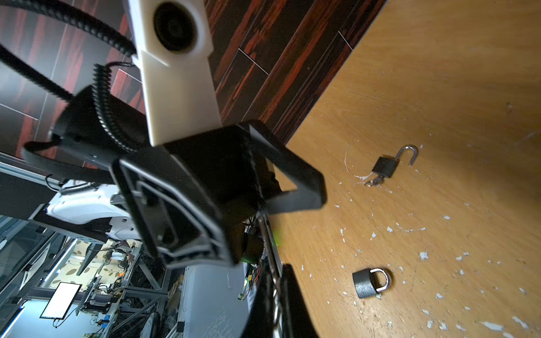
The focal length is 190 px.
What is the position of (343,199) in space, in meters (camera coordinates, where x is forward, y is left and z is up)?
(0.371, -0.132, -0.060)

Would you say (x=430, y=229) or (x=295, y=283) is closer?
(x=295, y=283)

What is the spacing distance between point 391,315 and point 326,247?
133 millimetres

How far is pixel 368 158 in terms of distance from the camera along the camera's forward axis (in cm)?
36.6

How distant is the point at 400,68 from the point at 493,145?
23.3cm

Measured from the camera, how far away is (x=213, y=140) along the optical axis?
0.414 ft

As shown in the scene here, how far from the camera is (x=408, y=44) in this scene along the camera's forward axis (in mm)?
402

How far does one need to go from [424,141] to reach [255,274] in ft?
1.417

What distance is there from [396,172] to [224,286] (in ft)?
1.797

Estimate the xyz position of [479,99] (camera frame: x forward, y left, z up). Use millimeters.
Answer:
(261, -280, 88)

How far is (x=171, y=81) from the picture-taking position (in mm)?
112

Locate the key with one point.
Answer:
(272,263)

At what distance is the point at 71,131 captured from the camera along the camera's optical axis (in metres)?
0.142

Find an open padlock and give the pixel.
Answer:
(385,165)

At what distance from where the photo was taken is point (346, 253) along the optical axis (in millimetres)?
322

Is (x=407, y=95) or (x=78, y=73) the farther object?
(x=78, y=73)

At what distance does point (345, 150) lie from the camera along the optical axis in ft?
1.382

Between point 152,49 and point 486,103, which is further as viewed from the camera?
point 486,103

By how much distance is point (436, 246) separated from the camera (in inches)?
9.22
